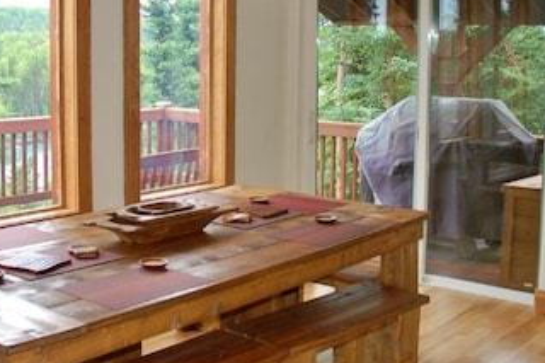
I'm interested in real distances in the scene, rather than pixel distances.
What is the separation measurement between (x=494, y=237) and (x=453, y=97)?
875mm

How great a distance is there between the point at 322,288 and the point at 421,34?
1667 mm

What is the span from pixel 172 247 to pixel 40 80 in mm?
1654

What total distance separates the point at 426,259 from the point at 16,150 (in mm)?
2616

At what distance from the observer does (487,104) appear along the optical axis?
15.6 feet

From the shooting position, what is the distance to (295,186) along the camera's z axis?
5529 millimetres

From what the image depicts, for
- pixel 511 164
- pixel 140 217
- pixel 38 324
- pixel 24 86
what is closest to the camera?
pixel 38 324

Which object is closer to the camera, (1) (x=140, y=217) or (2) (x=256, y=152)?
(1) (x=140, y=217)

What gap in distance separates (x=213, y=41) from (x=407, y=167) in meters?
1.47

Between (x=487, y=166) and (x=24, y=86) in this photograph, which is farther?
(x=487, y=166)

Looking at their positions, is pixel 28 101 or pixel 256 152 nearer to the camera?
pixel 28 101

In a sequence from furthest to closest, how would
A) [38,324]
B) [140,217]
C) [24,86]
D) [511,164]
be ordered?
[511,164] → [24,86] → [140,217] → [38,324]

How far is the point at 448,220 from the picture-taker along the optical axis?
5.02 m

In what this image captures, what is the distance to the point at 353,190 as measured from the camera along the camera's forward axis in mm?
5437

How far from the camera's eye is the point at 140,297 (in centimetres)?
230

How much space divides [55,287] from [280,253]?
0.81 m

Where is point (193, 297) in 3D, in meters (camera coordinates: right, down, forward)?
(-0.24, 0.34, 2.39)

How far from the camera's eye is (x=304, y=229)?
10.4 ft

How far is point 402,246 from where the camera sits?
3.51 metres

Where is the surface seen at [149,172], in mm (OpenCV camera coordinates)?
(-730, -52, 4700)

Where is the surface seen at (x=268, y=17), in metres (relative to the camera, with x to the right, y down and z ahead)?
(-0.03, -1.08, 5.22)

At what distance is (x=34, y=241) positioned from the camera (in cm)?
286

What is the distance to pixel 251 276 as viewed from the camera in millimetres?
2594
